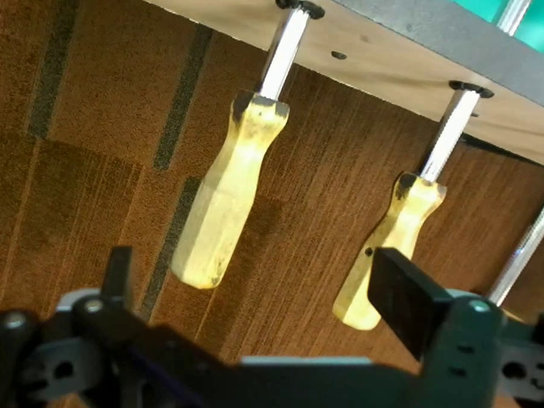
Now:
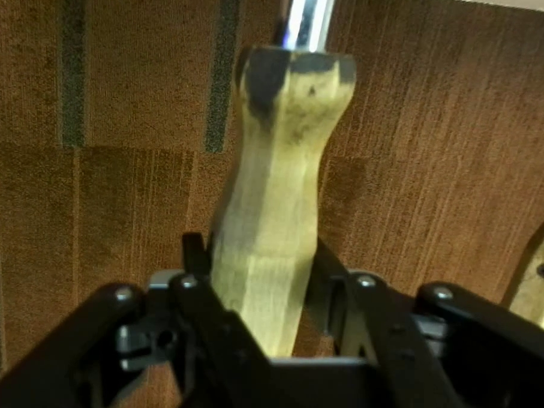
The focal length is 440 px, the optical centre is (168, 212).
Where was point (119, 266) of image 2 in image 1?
[53, 256]
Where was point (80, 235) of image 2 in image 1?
[23, 219]
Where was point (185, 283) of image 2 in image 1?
on the gripper
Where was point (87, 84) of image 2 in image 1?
[62, 85]
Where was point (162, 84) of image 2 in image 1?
[128, 101]
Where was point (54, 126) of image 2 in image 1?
[23, 115]
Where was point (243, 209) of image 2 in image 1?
[212, 164]
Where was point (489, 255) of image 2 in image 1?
hidden
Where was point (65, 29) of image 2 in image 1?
[53, 33]
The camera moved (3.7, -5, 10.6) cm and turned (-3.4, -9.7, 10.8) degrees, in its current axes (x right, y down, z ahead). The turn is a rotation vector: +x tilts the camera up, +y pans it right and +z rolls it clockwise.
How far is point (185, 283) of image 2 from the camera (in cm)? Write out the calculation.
Same point in image 1: it moves with the camera, so can't triangulate
Depth by eye ≈ 12.6 cm
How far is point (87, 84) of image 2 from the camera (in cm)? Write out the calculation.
Same point in image 1: (62, 85)
Lens distortion: small
Corrected for the turn = (62, 85) rotated by (3.4, 9.7, -10.8) degrees = (113, 76)
Shift in x = 113 - 87 = 26 px
Pixels from centre = 113 - 168 = -55 px
Depth = (focal length · move right - pixels from centre · move ahead) / shift = (440 · 3.7 - (-55) · 10.6) / 26 = (1628 - (-583)) / 26 = 2211 / 26 = 85.0 cm
